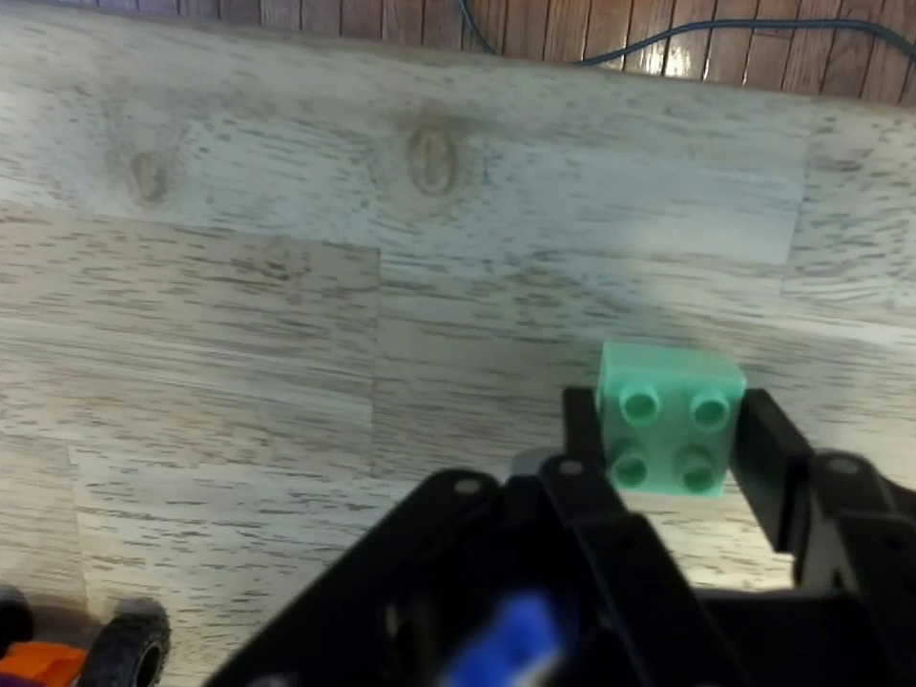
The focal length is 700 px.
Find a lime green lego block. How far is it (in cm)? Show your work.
Pixel: (672, 442)
Opposite edges: (658, 492), (676, 348)
Span in the image = sqrt((676 - 658)^2 + (492 - 348)^2) = 145 px
True span ≈ 3.4 cm
Depth = focal length * true span / span in the image = 700 * 3.4 / 145 = 16.4 cm
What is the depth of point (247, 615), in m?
0.203
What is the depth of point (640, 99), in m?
0.156
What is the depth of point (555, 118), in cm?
15.7
